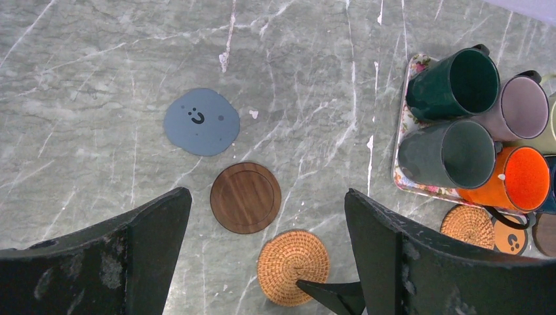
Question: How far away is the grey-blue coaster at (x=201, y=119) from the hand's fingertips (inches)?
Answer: The separation between the fingertips and the grey-blue coaster at (x=201, y=119) measures 9.1 inches.

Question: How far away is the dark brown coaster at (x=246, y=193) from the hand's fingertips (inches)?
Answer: The separation between the fingertips and the dark brown coaster at (x=246, y=193) measures 8.4 inches.

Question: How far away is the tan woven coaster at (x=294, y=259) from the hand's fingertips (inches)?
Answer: The separation between the fingertips and the tan woven coaster at (x=294, y=259) measures 9.9 inches.

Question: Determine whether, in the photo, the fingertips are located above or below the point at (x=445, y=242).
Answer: In the photo, the fingertips are above the point at (x=445, y=242).

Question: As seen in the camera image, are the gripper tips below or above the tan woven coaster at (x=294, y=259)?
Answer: In the camera image, the gripper tips are above the tan woven coaster at (x=294, y=259).

